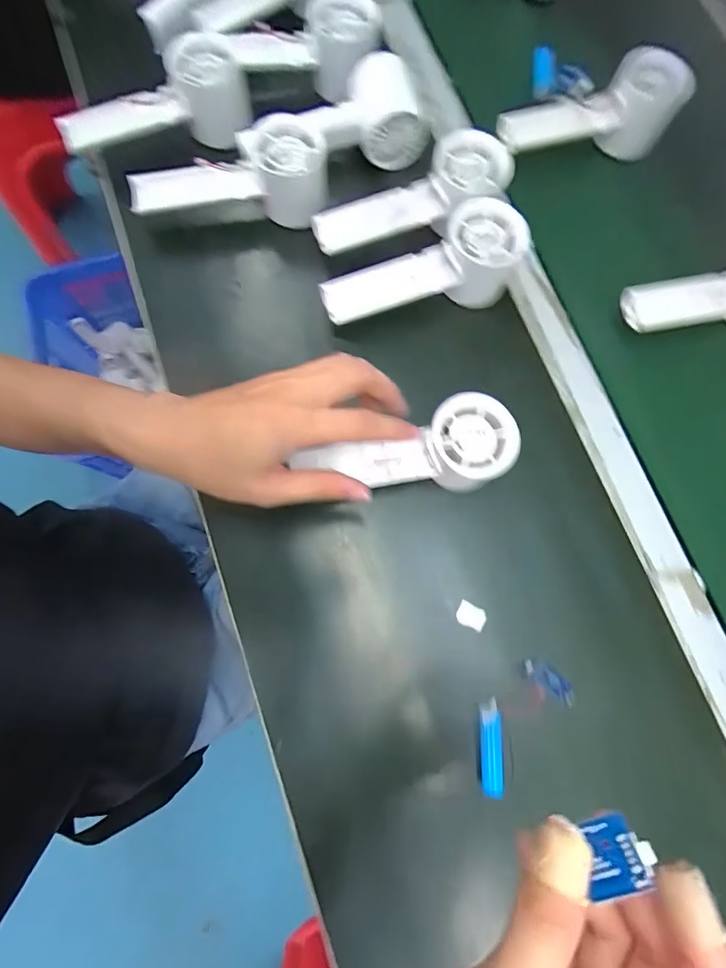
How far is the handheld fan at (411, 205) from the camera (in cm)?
35.2
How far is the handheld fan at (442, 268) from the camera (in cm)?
34.9
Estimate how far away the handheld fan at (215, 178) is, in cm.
36.1
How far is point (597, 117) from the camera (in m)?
0.357
